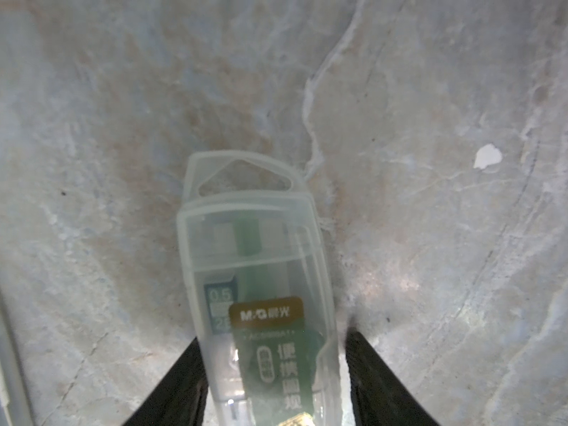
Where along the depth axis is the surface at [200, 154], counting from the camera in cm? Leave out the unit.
7.5
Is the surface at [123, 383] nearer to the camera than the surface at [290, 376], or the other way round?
surface at [290, 376]
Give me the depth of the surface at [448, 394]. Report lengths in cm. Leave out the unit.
10.5
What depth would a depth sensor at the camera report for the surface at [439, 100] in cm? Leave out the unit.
7.5
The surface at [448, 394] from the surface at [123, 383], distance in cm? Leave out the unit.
13.6
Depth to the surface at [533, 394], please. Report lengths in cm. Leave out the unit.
10.7
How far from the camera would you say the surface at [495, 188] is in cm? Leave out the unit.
8.3
